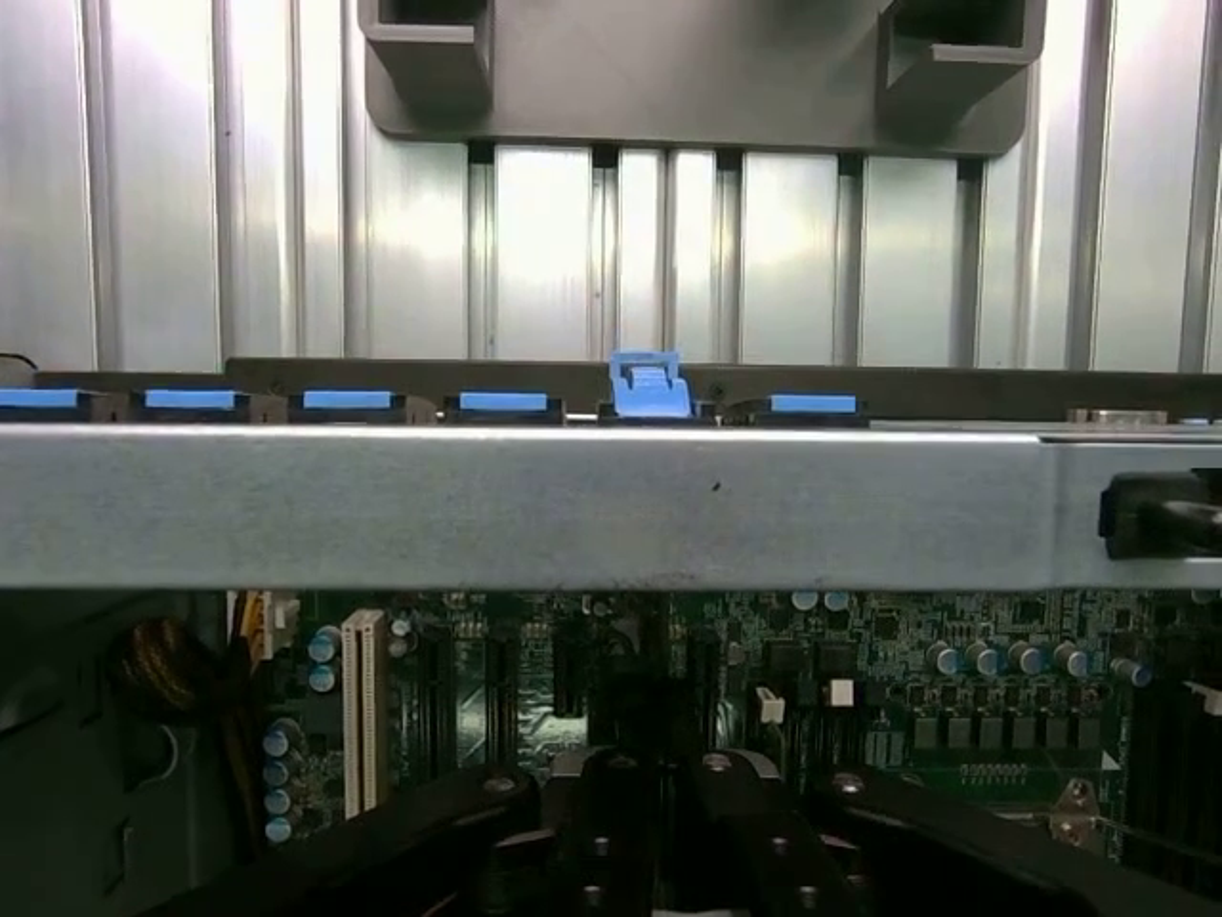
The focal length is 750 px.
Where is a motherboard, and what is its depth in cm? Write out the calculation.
Location: (990, 696)
Endpoints: (269, 719), (1133, 699)
Span in the image = sqrt((1133 - 269)**2 + (719 - 699)**2) = 864 px
True span ~ 27.1 cm
Depth = focal length * true span / span in the image = 750 * 27.1 / 864 = 23.5 cm
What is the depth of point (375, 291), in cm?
23.7
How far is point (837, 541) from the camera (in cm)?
7.8
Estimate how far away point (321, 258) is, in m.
0.236
